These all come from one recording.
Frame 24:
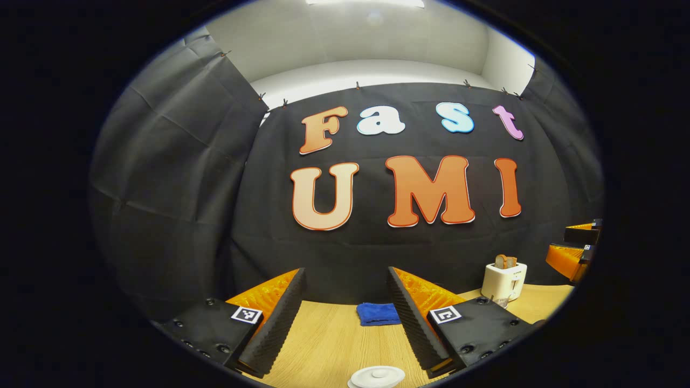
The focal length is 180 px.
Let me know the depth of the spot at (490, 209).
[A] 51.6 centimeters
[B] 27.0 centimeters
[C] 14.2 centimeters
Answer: [A]
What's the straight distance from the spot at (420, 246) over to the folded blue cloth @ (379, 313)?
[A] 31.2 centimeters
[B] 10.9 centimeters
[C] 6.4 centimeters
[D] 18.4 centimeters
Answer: [A]
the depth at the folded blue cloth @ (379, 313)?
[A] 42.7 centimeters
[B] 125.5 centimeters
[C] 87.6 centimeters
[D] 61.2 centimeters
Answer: [A]
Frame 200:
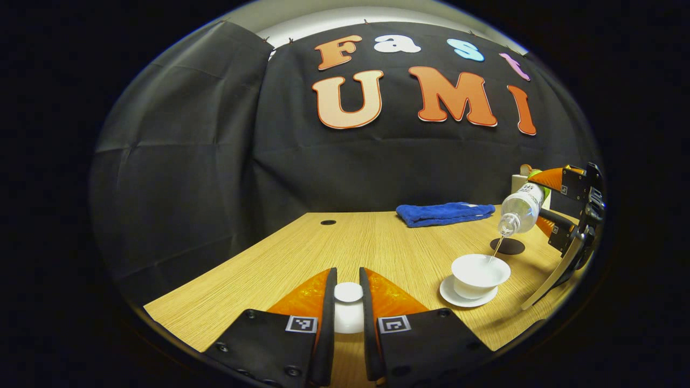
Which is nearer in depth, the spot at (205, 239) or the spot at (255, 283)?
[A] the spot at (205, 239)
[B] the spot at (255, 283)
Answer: [B]
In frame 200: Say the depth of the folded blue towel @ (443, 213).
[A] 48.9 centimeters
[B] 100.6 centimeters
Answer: [A]
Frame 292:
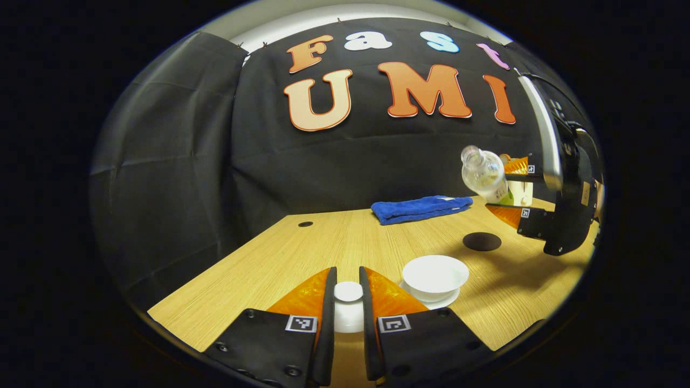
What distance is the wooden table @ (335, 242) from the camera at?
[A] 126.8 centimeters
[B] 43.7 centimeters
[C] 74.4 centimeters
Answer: [B]
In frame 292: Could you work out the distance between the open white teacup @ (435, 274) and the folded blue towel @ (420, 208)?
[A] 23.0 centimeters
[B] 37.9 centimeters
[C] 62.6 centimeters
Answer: [B]
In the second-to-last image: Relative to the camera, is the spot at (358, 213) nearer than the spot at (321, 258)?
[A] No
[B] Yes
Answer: [A]
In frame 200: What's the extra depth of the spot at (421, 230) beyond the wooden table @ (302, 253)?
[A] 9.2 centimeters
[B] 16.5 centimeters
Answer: [A]
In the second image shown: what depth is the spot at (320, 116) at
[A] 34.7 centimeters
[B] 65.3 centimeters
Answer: [B]
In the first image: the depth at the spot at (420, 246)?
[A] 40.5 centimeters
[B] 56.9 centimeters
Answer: [B]
